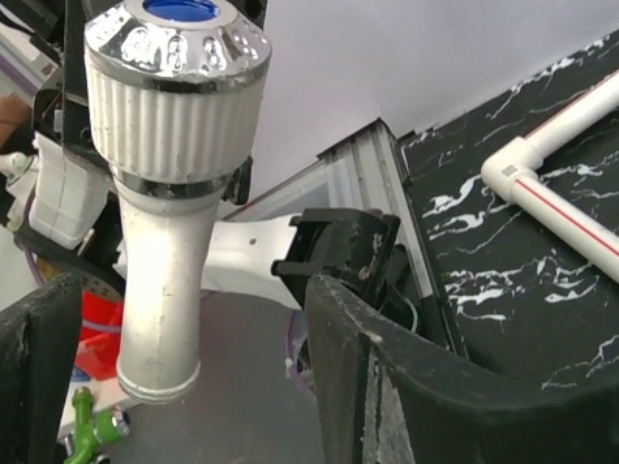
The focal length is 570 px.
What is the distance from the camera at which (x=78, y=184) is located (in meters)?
0.432

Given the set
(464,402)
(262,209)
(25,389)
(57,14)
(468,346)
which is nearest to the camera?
(464,402)

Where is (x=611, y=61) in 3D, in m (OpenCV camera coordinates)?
(0.286, -0.164, 0.586)

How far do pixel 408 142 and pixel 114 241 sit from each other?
0.382 metres

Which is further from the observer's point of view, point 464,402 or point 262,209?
point 262,209

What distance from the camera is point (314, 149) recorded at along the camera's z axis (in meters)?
0.763

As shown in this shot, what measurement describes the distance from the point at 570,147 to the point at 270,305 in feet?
1.098

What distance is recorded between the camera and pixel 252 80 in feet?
0.347

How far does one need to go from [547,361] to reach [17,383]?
1.350 ft

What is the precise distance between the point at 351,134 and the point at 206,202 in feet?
2.119

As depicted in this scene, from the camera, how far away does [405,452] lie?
75mm

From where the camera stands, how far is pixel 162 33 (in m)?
0.099

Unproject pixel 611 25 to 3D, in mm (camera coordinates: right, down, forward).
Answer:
(308, -214, 629)

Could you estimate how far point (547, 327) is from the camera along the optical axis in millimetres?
451

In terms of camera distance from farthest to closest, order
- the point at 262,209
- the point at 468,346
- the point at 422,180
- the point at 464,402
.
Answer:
the point at 262,209 → the point at 422,180 → the point at 468,346 → the point at 464,402

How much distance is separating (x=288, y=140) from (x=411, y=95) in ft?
0.531

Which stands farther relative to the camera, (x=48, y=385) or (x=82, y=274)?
(x=82, y=274)

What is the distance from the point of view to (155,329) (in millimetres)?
126

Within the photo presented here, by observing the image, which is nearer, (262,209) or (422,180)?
(422,180)

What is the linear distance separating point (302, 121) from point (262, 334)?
11.08 inches

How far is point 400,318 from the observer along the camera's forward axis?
0.479 m

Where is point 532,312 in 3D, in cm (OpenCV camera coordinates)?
(16.8, 6.1, 46.6)

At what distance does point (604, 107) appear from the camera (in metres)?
0.531
